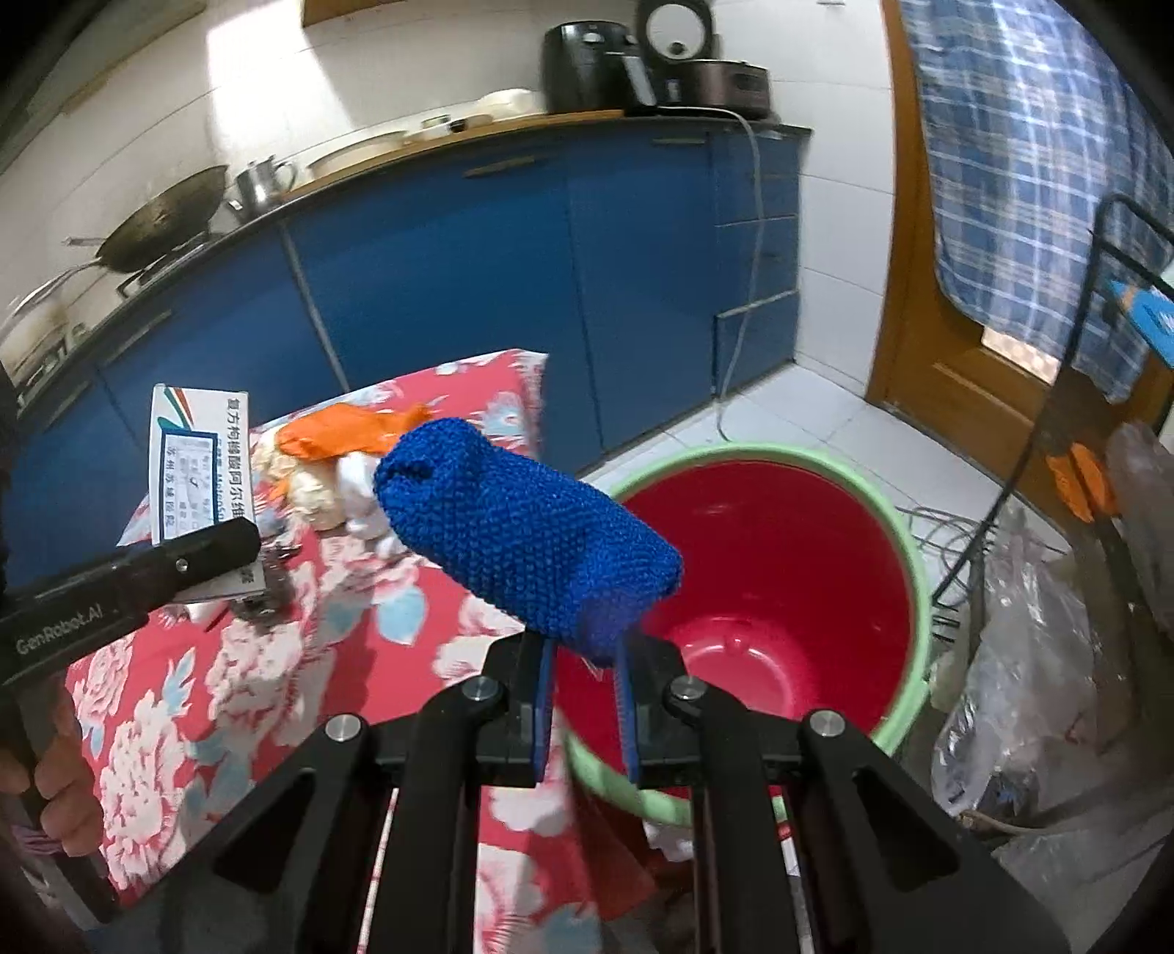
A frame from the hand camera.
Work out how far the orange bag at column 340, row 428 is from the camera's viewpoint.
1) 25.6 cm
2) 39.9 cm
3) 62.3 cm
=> 1) 25.6 cm
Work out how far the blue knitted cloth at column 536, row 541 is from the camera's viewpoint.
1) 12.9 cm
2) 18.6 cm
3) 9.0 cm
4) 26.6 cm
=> 3) 9.0 cm
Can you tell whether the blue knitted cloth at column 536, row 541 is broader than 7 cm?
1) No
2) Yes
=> 1) No
